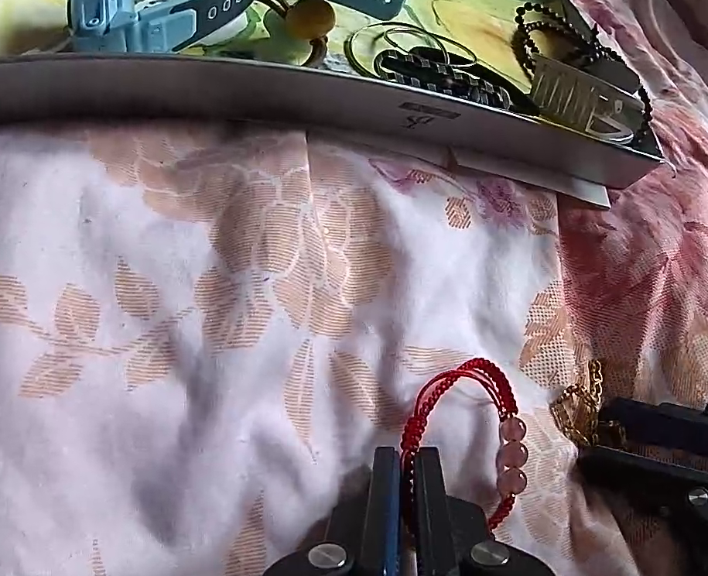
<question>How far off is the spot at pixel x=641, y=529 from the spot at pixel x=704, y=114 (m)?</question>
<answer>0.575 m</answer>
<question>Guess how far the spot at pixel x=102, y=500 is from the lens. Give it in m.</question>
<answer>0.083 m</answer>
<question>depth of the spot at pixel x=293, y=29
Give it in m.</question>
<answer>0.157 m</answer>
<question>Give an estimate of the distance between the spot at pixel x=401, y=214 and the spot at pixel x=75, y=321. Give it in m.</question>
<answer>0.106 m</answer>
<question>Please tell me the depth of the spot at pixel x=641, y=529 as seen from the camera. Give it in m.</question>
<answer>0.121 m</answer>
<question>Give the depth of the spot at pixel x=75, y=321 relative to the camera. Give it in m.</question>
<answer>0.096 m</answer>
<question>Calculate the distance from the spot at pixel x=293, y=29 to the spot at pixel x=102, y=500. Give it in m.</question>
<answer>0.160 m</answer>
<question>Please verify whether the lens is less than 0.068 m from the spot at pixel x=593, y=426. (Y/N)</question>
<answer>N</answer>
